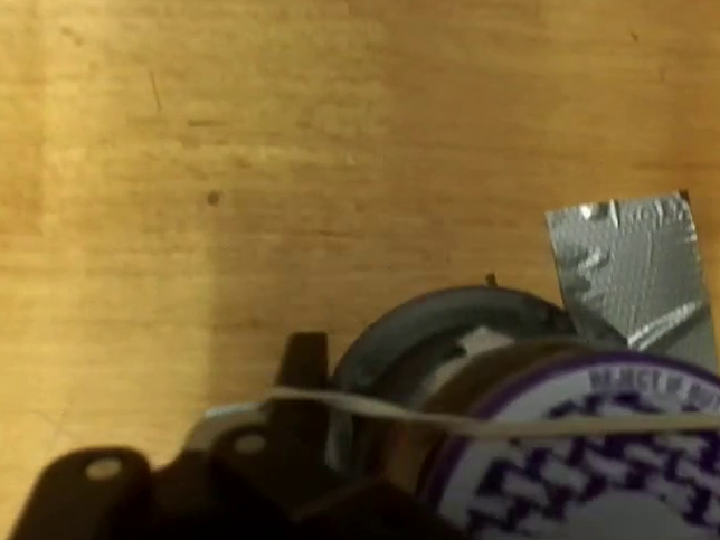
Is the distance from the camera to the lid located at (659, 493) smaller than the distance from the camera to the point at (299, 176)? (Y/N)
Y.
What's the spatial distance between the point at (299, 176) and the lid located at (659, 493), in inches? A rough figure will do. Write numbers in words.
Six inches.
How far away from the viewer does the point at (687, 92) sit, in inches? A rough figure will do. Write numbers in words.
Ten inches.
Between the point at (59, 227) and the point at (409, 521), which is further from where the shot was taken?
The point at (59, 227).
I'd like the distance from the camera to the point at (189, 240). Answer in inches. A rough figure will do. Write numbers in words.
Ten inches.
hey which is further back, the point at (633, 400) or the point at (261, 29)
The point at (261, 29).
